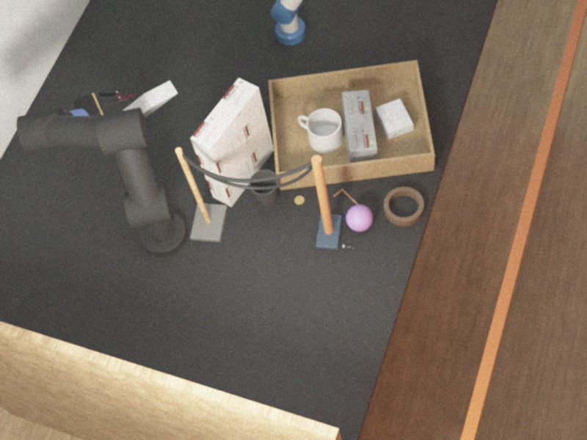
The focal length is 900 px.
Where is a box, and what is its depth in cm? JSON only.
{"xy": [359, 126], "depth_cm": 230.7}
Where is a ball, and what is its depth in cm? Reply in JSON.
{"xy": [359, 218], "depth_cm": 220.0}
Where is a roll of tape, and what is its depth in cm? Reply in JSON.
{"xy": [403, 193], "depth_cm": 227.5}
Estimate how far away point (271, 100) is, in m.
2.38
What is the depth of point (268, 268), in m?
2.23
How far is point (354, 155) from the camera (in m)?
2.29
